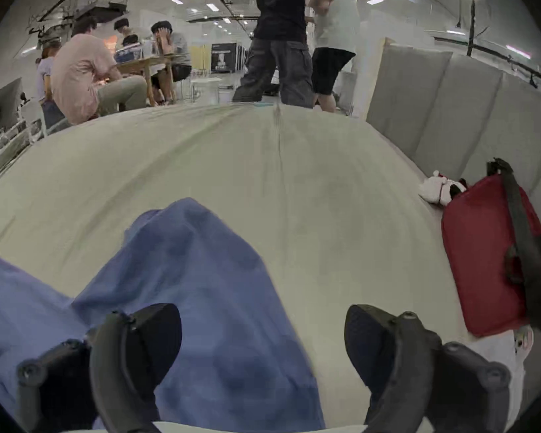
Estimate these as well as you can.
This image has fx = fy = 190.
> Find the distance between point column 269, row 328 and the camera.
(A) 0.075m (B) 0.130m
(B)
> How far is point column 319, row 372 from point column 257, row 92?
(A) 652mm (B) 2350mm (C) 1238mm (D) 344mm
(C)
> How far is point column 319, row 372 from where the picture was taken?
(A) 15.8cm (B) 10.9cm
(B)
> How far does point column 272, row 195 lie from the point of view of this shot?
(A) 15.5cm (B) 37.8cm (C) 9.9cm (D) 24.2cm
(D)
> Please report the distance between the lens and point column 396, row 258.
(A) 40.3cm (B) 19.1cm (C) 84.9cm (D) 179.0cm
(B)
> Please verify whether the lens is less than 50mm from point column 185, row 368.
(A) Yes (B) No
(B)
